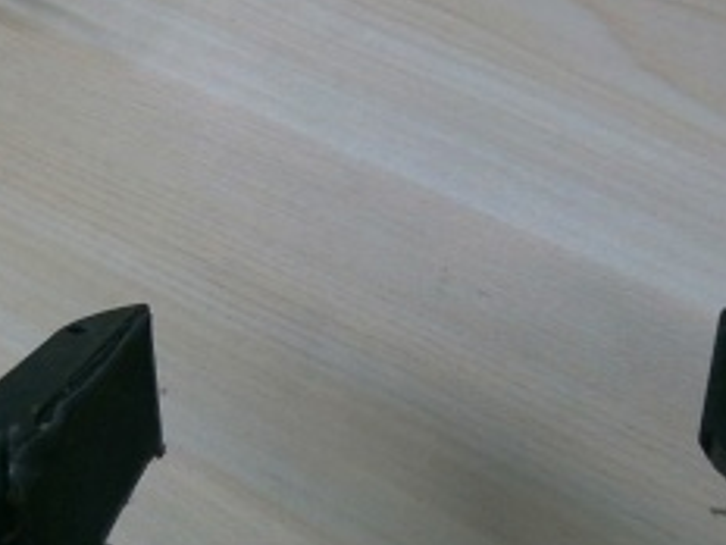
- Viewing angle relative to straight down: 19 deg
